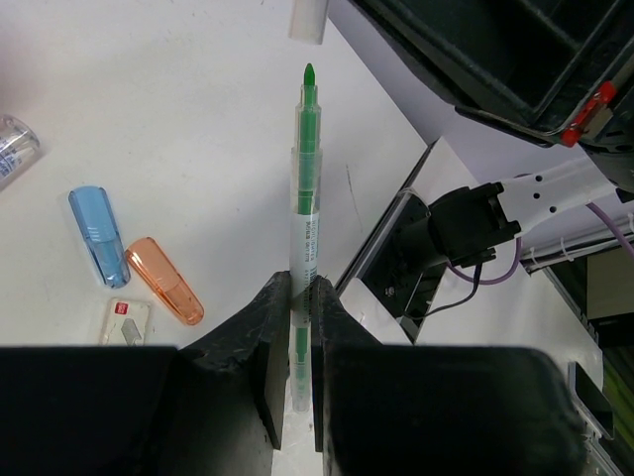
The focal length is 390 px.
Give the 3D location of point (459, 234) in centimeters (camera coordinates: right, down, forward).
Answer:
(15.8, -0.8, 43.1)

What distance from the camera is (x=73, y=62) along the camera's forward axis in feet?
1.154

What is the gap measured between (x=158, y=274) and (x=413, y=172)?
45.8cm

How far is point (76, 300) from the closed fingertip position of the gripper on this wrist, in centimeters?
22.4

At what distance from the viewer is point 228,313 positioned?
0.359 metres

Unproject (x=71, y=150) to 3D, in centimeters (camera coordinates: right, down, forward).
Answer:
(-20.6, -7.7, 32.4)

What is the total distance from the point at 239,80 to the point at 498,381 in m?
0.495

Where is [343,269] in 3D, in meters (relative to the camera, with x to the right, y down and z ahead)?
(0.031, 0.033, 0.467)

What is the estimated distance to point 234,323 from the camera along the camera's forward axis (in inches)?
3.75

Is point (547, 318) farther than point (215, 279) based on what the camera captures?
Yes

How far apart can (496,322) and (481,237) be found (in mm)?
279

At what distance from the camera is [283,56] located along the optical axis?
53.5 cm

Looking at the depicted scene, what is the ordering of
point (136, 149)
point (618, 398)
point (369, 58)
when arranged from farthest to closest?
point (618, 398), point (369, 58), point (136, 149)

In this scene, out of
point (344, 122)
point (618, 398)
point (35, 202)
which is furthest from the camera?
point (618, 398)

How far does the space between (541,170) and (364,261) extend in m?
0.405

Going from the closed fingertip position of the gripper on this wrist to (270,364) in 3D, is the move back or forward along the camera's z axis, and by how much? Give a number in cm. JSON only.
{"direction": "back", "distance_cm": 7.8}

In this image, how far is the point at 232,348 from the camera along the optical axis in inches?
3.10

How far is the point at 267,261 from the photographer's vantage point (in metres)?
0.406

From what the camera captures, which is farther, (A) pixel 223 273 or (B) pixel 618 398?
(B) pixel 618 398

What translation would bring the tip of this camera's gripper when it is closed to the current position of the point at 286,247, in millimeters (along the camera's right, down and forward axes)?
(-27, -11, 277)

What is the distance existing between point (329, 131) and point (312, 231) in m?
0.434

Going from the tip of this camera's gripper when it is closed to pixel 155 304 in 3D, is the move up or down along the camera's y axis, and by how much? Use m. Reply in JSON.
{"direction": "down", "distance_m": 0.036}

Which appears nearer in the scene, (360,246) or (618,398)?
(360,246)

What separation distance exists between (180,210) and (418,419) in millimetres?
365

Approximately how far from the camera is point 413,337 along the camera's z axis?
49.9 cm

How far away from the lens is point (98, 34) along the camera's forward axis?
0.376 m

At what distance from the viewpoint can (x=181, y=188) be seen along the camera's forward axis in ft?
1.227
